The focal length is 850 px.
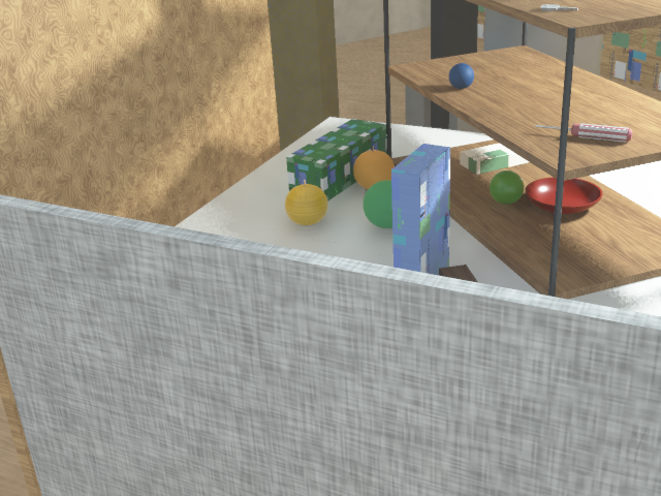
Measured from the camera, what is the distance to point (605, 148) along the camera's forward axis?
3.389ft

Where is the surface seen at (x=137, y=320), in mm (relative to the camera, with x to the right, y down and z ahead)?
(-207, 78, 908)

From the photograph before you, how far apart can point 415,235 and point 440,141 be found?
58.8cm

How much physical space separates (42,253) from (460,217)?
0.610m

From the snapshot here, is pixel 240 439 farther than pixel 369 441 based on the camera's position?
Yes

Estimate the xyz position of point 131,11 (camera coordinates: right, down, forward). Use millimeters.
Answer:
(-316, -375, 1344)

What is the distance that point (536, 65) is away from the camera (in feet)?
4.480

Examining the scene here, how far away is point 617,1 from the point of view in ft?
3.284

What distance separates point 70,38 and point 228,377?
0.626 m

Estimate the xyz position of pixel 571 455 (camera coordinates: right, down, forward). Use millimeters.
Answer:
(208, 179, 730)

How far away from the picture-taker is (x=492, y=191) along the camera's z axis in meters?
1.279

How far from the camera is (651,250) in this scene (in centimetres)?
113.9

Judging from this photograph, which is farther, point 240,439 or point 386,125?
point 386,125

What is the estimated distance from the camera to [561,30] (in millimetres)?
919

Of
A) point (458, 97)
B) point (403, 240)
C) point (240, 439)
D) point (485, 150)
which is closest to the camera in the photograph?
point (240, 439)

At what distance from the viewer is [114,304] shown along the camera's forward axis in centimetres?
91.4

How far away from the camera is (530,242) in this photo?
1179 millimetres

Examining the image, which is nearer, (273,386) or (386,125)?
(273,386)

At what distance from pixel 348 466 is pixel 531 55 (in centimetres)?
84.5

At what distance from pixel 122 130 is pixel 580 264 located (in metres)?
0.744

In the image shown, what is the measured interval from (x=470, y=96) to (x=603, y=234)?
0.275 metres

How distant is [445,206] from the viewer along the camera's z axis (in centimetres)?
108.9

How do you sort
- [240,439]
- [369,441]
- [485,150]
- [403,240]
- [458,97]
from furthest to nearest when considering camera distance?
[485,150] > [458,97] > [403,240] > [240,439] > [369,441]
